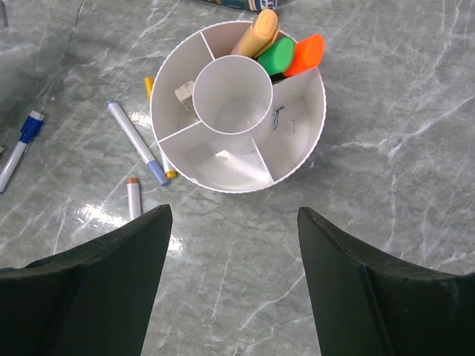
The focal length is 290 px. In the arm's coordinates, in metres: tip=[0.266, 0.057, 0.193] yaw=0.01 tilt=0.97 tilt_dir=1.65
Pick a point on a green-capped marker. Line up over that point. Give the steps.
Green-capped marker: pixel (276, 59)
Where the gripper would land: (256, 208)
Offset right in the picture: about 0.023 m
Offset up in the picture: about 0.111 m
Picture right, in the arm's axes = (cos(yaw), sin(yaw)) = (cos(0.01), sin(0.01)) = (1.000, 0.010)
Picture up, in the arm's axes = (-sin(yaw), cos(yaw)) = (-0.010, 1.000)
Move = offset right * picture right + offset up * picture up = 0.023 * (1.000, 0.010) + 0.111 * (-0.010, 1.000) = (0.022, 0.111) m
Target = tip + move = (0.266, 0.057) + (0.022, 0.111) = (0.288, 0.168) m
Distance to move = sqrt(0.022^2 + 0.111^2) = 0.113 m
Lined up before moving (within 0.02 m)? 0.113 >= 0.02, so no
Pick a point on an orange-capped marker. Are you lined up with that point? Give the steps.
Orange-capped marker: pixel (309, 50)
Where the gripper would land: (256, 208)
Offset right in the picture: about 0.047 m
Offset up in the picture: about 0.120 m
Picture right, in the arm's axes = (cos(yaw), sin(yaw)) = (cos(0.01), sin(0.01)) = (1.000, 0.010)
Picture up, in the arm's axes = (-sin(yaw), cos(yaw)) = (-0.010, 1.000)
Move = offset right * picture right + offset up * picture up = 0.047 * (1.000, 0.010) + 0.120 * (-0.010, 1.000) = (0.046, 0.120) m
Target = tip + move = (0.266, 0.057) + (0.046, 0.120) = (0.312, 0.177) m
Distance to move = sqrt(0.046^2 + 0.120^2) = 0.129 m
Lined up (within 0.02 m)? 0.129 >= 0.02, so no
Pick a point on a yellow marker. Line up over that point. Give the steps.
Yellow marker: pixel (260, 36)
Where the gripper would land: (256, 208)
Offset right in the picture: about 0.011 m
Offset up in the picture: about 0.123 m
Picture right, in the arm's axes = (cos(yaw), sin(yaw)) = (cos(0.01), sin(0.01)) = (1.000, 0.010)
Picture up, in the arm's axes = (-sin(yaw), cos(yaw)) = (-0.010, 1.000)
Move = offset right * picture right + offset up * picture up = 0.011 * (1.000, 0.010) + 0.123 * (-0.010, 1.000) = (0.010, 0.123) m
Target = tip + move = (0.266, 0.057) + (0.010, 0.123) = (0.276, 0.180) m
Distance to move = sqrt(0.010^2 + 0.123^2) = 0.123 m
Lined up before moving (within 0.02 m)? 0.123 >= 0.02, so no
